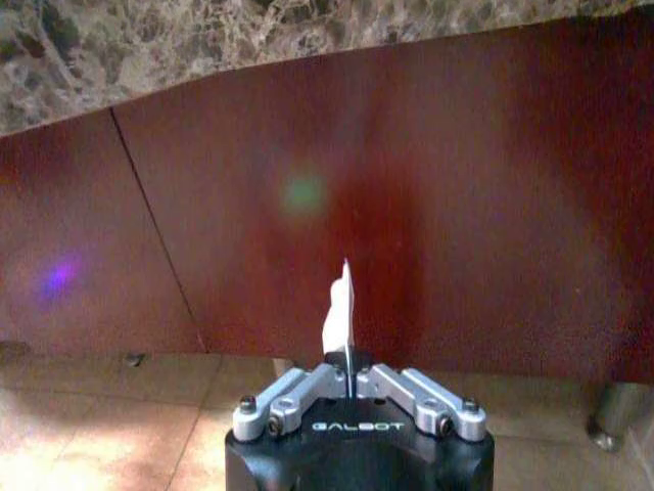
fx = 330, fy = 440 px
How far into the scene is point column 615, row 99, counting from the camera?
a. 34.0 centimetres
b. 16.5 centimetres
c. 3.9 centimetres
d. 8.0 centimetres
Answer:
a. 34.0 centimetres
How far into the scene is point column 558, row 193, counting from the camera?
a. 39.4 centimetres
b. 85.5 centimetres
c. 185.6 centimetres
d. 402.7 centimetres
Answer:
a. 39.4 centimetres
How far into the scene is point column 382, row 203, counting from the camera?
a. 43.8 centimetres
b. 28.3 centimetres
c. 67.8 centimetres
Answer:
a. 43.8 centimetres
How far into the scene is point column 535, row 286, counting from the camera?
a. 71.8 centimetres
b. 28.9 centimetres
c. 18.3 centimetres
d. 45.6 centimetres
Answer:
d. 45.6 centimetres
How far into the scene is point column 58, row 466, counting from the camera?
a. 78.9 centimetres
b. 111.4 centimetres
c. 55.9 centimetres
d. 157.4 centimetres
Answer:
a. 78.9 centimetres
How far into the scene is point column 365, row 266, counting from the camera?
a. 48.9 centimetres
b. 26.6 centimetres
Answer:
a. 48.9 centimetres
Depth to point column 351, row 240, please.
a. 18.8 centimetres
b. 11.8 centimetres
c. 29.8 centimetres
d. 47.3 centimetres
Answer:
d. 47.3 centimetres
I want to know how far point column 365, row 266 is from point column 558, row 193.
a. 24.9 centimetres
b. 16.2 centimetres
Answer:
a. 24.9 centimetres
